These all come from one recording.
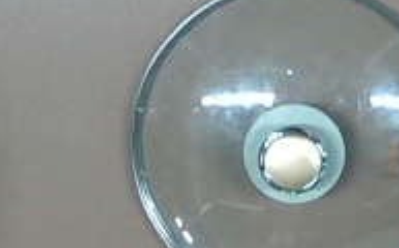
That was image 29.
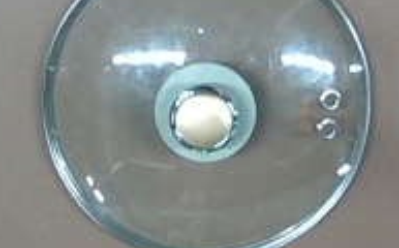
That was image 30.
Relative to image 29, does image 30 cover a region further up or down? Down
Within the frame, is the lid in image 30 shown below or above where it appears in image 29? Above
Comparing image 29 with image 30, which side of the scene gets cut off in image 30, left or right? Left
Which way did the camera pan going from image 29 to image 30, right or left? Right
